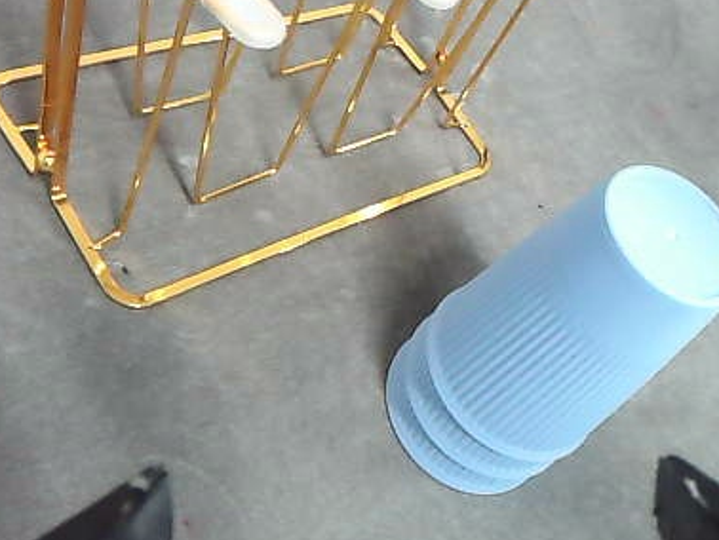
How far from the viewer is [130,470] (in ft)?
1.092

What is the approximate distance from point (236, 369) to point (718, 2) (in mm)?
534

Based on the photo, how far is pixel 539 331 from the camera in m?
0.298

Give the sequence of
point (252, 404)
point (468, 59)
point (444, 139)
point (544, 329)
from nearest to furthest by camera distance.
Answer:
point (544, 329) → point (252, 404) → point (444, 139) → point (468, 59)

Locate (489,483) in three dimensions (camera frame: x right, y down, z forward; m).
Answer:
(0.056, 0.092, 0.366)

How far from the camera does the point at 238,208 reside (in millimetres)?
413

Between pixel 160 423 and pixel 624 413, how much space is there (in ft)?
0.754

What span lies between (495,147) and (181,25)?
0.247 meters

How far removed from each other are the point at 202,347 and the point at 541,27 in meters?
0.345

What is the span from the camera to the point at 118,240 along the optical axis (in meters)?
0.383

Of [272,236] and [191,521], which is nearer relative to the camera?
[191,521]

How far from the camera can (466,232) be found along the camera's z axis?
0.458m

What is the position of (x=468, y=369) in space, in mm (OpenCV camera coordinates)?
(42, 39, 330)

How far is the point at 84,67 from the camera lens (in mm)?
425

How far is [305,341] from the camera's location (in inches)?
15.29

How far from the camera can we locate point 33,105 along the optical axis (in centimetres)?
40.3

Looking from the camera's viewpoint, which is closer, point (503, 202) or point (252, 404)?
point (252, 404)

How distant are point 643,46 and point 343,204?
0.305 metres

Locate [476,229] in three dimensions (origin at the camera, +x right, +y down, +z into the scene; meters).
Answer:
(0.063, -0.022, 0.462)

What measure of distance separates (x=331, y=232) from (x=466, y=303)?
109 millimetres

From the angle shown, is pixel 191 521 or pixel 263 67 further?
pixel 263 67

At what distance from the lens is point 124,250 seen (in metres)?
0.381

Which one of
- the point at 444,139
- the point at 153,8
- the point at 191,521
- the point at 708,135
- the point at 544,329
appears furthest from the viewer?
the point at 708,135
